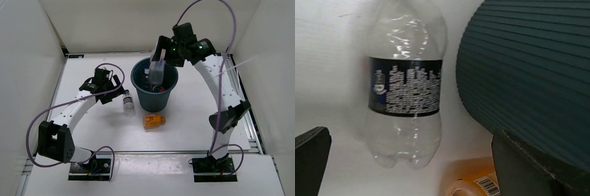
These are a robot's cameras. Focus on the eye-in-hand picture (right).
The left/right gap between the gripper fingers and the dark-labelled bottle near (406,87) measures 0.4cm to the left.
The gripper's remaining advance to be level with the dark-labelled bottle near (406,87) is 5.5cm.
